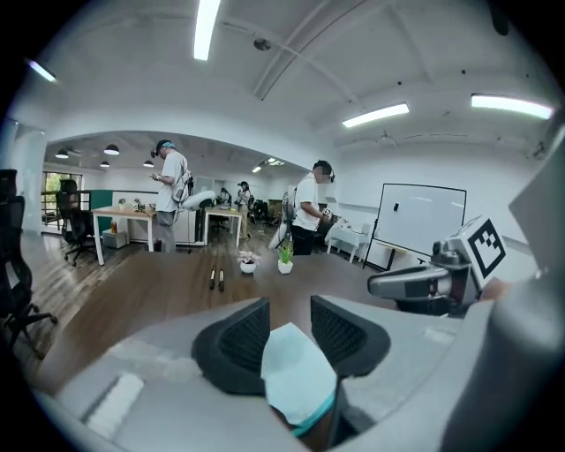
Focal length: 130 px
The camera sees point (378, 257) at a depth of 9 ft.
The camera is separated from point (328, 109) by 7 ft.
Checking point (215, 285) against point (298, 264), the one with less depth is point (215, 285).
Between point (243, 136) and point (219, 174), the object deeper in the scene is point (219, 174).
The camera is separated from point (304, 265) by 2 ft.
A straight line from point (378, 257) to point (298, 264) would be 9 ft long.
